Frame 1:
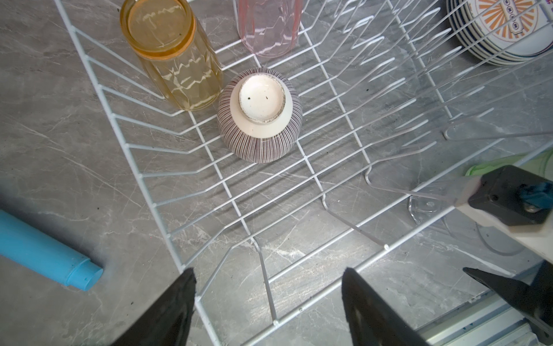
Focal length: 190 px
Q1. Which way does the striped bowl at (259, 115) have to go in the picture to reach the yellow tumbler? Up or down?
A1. up

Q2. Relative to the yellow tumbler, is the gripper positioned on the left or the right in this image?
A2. right

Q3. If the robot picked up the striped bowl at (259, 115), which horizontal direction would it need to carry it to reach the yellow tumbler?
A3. left

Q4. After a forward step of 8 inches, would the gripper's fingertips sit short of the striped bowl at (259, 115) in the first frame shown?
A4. nope

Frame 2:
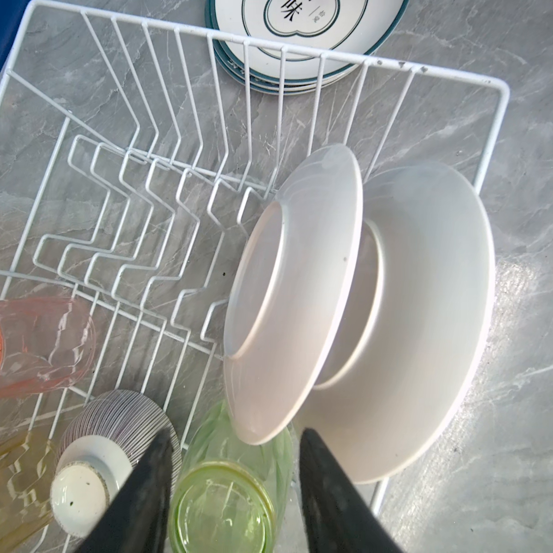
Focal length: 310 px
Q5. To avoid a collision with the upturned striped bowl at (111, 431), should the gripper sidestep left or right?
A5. right

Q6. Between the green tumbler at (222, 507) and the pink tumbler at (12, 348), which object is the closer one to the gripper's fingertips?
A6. the green tumbler

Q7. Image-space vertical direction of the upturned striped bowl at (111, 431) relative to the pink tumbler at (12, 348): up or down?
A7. down

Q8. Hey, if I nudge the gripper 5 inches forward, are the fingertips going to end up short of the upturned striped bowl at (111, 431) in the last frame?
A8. nope

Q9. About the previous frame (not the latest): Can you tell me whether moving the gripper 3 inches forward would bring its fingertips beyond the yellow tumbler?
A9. nope

